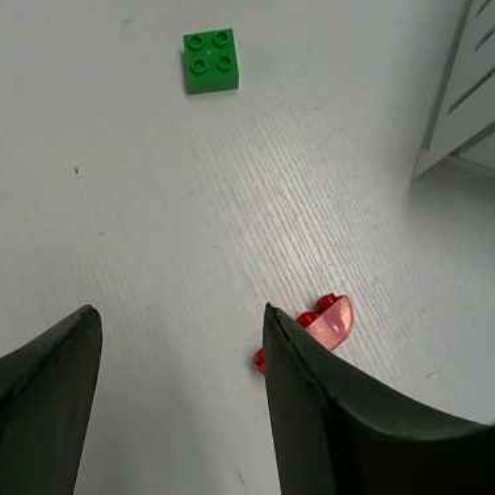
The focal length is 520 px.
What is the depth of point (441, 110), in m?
0.304
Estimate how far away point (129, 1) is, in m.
0.346
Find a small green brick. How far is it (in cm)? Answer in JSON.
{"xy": [212, 70], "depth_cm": 31.8}
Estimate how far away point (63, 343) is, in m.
0.111
